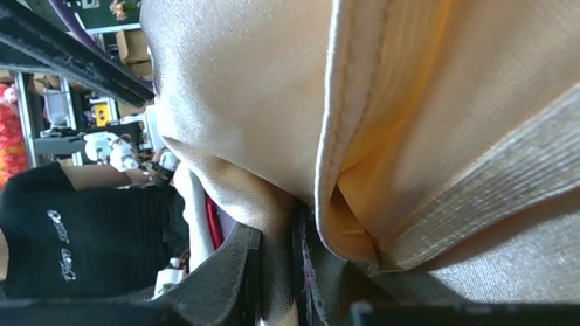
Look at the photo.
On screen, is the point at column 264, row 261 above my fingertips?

no

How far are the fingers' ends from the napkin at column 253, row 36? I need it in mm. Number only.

65

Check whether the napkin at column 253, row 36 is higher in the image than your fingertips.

yes

